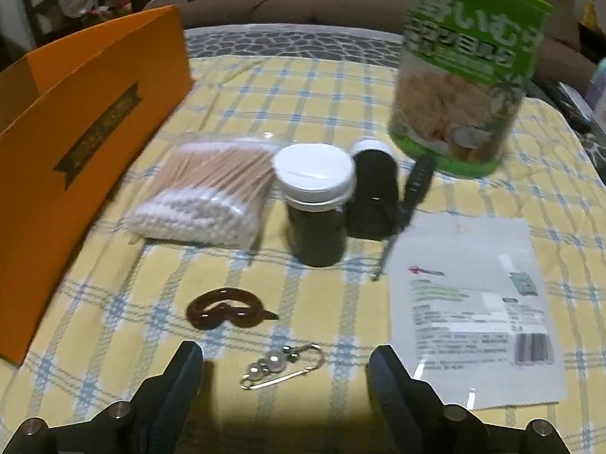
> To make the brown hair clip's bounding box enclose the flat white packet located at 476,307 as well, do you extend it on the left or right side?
right
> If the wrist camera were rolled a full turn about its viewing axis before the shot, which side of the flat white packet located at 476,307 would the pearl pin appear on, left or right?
left
